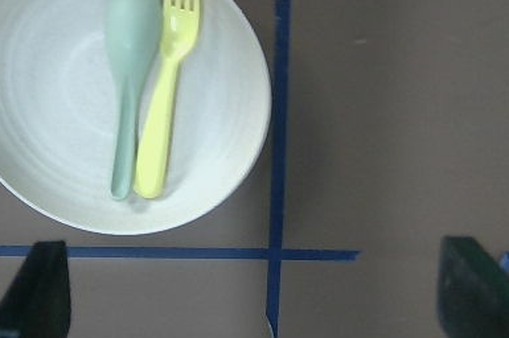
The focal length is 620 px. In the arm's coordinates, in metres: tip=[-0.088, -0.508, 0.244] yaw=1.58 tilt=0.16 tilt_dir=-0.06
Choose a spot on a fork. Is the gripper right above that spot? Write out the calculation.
Fork: at (180, 9)
Going straight down, the gripper lands at: (238, 24)
Error right in the image ≈ -0.035 m
Error up in the image ≈ 0.009 m
Image right, in the arm's axes = (cos(yaw), sin(yaw)) = (cos(1.58), sin(1.58)) = (-0.009, 1.000)
Image up, in the arm's axes = (-sin(yaw), cos(yaw)) = (-1.000, -0.009)
Move = error right × image right + error up × image up = -0.035 × (-0.009, 1.000) + 0.009 × (-1.000, -0.009) = (-0.009, -0.035) m
Target = tip + move = (-0.088, -0.508) + (-0.009, -0.035) = (-0.097, -0.543) m
Distance to move = √((-0.009)² + (-0.035)²) = 0.036 m
Lined up (within 0.02 m)? 0.036 ≥ 0.02, so no
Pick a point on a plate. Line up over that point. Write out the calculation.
Plate: at (36, 102)
Going straight down, the gripper lands at: (238, 24)
Error right in the image ≈ -0.136 m
Error up in the image ≈ -0.054 m
Image right, in the arm's axes = (cos(yaw), sin(yaw)) = (cos(1.58), sin(1.58)) = (-0.009, 1.000)
Image up, in the arm's axes = (-sin(yaw), cos(yaw)) = (-1.000, -0.009)
Move = error right × image right + error up × image up = -0.136 × (-0.009, 1.000) + (-0.054) × (-1.000, -0.009) = (0.055, -0.136) m
Target = tip + move = (-0.088, -0.508) + (0.055, -0.136) = (-0.033, -0.644) m
Distance to move = √(0.055² + (-0.136)²) = 0.147 m
Lined up before moving (within 0.02 m)? 0.147 ≥ 0.02, so no
